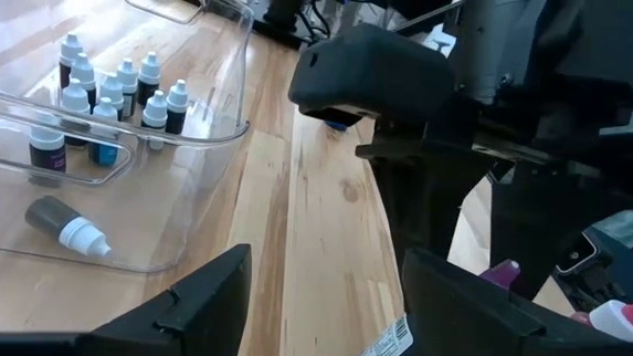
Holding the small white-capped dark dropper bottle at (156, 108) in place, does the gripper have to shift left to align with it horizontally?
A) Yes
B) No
A

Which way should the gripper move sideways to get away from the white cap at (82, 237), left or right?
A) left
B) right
B

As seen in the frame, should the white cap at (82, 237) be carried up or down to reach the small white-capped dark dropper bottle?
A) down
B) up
B

